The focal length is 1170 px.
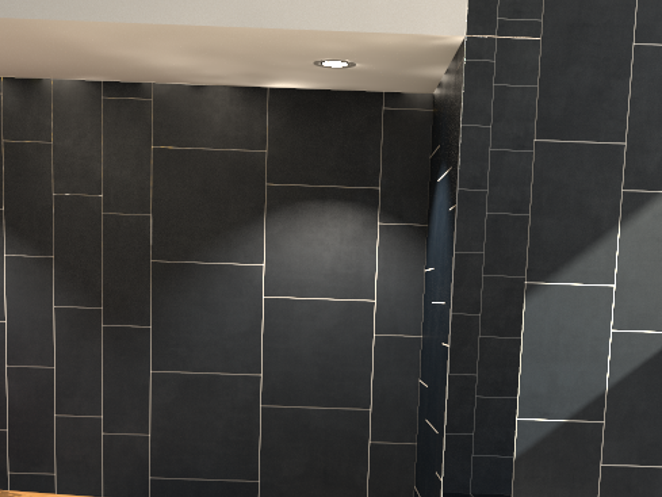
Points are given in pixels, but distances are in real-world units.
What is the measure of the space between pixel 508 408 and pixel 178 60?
7.17 ft

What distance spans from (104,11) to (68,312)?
180cm

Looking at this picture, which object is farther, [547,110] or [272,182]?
[272,182]

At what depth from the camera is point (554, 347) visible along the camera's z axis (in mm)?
4850

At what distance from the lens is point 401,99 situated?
6186 millimetres

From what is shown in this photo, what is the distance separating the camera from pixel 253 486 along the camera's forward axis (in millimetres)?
6095

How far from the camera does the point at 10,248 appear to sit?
614 centimetres

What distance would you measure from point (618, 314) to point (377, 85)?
1.84 m

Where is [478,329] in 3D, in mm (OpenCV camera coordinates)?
(606, 331, 4849)

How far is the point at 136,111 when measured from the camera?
617 centimetres

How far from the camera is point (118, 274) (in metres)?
6.14

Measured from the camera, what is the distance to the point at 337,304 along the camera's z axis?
6.14 m

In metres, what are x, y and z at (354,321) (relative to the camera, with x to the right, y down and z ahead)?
(0.12, 0.38, 6.14)

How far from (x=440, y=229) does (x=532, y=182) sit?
67cm

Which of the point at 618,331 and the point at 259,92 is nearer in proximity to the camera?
the point at 618,331

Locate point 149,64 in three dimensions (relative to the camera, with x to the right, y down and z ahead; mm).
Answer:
(-835, -818, 5714)

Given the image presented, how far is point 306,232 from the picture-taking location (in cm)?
615

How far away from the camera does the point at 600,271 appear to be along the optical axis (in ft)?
16.0

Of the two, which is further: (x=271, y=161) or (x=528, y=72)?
(x=271, y=161)

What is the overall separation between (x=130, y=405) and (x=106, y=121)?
1429 mm

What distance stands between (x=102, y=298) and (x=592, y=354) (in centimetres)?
260
